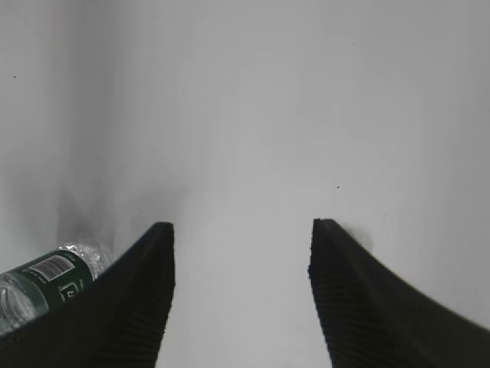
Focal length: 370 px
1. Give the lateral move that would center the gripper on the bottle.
Left: 0.152 metres
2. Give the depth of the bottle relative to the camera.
0.285 metres
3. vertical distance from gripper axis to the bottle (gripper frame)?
Down: 0.125 metres
